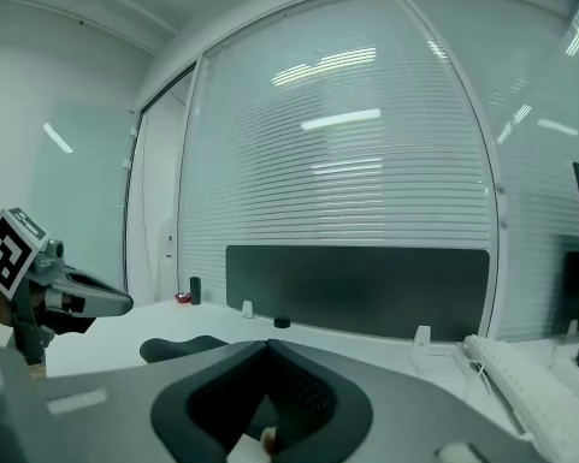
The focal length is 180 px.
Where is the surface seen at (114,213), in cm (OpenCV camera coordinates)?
(-152.4, -20.5, 121.1)

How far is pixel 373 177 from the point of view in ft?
1.642

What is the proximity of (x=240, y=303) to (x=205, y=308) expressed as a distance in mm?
165

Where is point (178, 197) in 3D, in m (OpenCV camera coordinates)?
(-0.573, -0.189, 0.858)

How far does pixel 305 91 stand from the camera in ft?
2.005

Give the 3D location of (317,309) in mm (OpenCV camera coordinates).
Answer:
(83, 223, 496)

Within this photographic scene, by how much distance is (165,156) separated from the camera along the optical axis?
1.918m

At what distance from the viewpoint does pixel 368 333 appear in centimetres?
43.2

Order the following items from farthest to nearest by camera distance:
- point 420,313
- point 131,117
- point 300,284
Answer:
1. point 131,117
2. point 300,284
3. point 420,313

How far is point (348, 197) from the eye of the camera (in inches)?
20.71

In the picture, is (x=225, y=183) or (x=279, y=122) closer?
(x=279, y=122)

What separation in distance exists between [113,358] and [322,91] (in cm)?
98.4

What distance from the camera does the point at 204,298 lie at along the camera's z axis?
73.6 centimetres

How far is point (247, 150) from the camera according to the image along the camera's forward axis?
69.5 centimetres

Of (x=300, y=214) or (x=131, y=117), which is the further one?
(x=131, y=117)

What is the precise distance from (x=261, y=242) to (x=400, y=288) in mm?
445

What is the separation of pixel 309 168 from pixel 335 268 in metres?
0.320

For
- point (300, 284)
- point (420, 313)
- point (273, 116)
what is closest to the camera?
point (420, 313)

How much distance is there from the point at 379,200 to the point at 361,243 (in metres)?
0.130

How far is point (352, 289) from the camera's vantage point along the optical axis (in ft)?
1.521

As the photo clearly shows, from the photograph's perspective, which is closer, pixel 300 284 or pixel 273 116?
pixel 300 284

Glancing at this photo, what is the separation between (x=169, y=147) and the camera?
1955 mm

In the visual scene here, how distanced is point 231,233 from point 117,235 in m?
1.400
